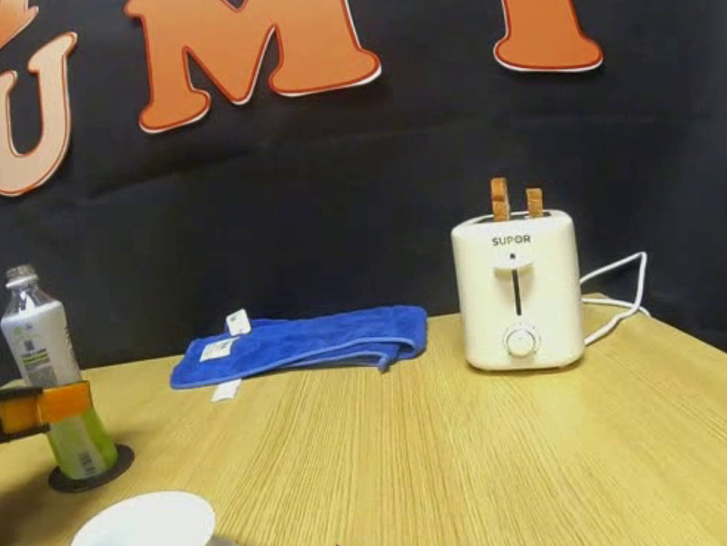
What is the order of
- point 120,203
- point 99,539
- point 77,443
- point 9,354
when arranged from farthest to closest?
1. point 9,354
2. point 120,203
3. point 77,443
4. point 99,539

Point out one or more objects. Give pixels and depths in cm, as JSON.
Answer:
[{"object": "wooden table", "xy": [605, 497], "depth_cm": 23.8}, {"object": "blue cloth", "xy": [297, 344], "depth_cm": 66.1}, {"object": "cream toaster", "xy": [516, 289], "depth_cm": 47.0}, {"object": "bottle", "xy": [36, 344], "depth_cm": 35.2}, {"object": "open white teacup", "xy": [147, 539], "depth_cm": 20.6}]

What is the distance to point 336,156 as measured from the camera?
2.369 ft

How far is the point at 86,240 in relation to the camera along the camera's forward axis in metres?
0.790

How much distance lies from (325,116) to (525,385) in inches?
20.78

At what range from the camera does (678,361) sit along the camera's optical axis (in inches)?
16.77

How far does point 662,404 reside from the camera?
342 mm

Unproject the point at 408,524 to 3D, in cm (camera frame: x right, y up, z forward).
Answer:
(2.8, -17.4, 25.3)

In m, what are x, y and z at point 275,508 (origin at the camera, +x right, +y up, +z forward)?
(-0.064, -0.186, 0.294)

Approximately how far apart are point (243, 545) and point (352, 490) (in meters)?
0.093

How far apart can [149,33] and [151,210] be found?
0.371 m

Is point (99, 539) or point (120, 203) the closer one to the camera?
point (99, 539)

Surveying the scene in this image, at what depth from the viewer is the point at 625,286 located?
2.340 feet

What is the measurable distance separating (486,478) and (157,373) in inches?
24.57

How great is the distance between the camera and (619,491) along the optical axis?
23.9cm

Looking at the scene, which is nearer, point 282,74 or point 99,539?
point 99,539

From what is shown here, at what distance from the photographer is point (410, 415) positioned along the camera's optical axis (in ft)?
1.407

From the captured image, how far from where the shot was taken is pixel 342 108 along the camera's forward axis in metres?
0.699
